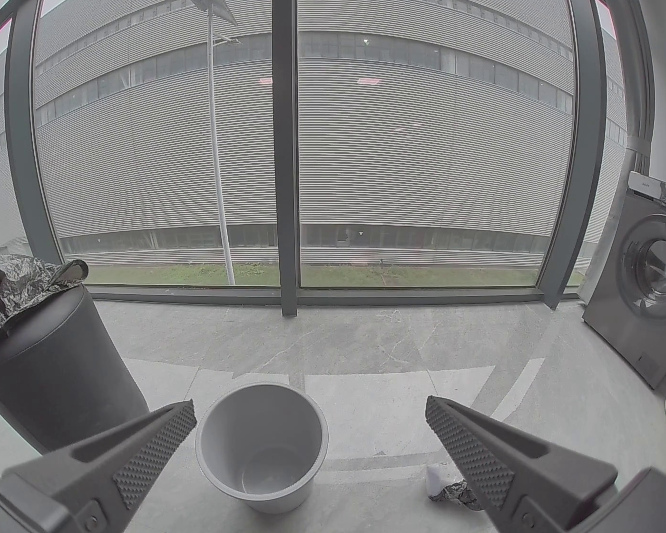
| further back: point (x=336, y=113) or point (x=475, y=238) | point (x=475, y=238) |
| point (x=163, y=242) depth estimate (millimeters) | 578 |
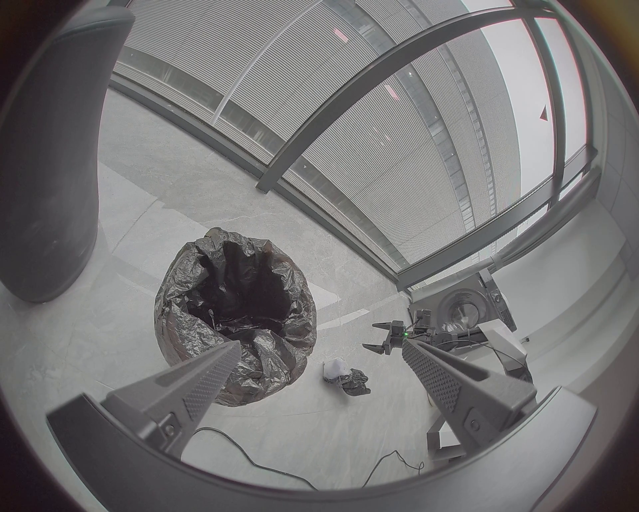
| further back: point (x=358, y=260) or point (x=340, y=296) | point (x=358, y=260) |
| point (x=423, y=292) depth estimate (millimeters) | 1570 |
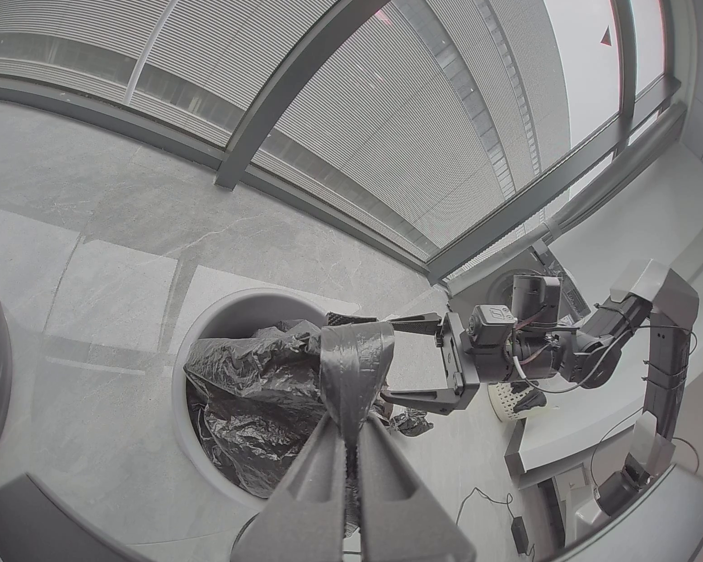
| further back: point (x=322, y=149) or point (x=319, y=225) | point (x=319, y=225) |
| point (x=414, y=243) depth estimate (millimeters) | 1427 |
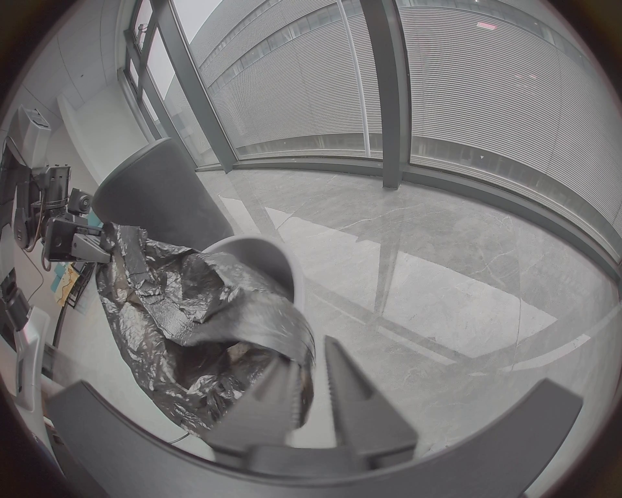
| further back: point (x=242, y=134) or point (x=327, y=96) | point (x=242, y=134) |
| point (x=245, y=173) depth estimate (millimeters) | 1228 |
